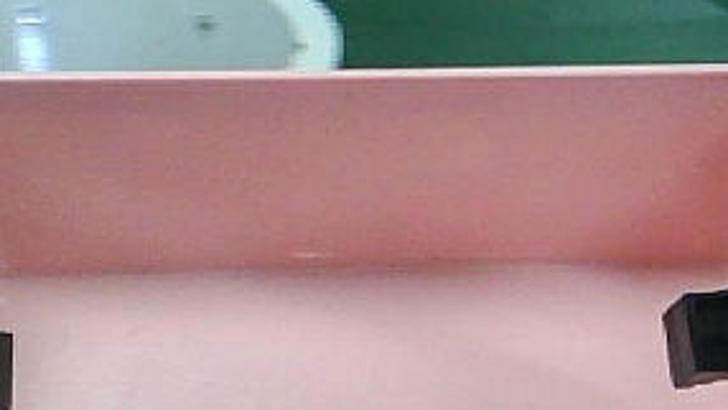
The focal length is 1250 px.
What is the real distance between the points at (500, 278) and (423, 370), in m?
0.054
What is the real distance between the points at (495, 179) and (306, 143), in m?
0.073
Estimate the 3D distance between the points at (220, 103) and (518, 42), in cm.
89.7
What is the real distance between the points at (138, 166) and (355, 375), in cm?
11.2
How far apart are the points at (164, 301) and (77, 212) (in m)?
0.049
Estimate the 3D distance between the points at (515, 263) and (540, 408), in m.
0.067
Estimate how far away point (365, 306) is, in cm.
49.2
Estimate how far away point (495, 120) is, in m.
0.460
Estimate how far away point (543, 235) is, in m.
0.499
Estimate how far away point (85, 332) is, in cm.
48.0
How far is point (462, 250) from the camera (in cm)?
50.1
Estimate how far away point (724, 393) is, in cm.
46.4
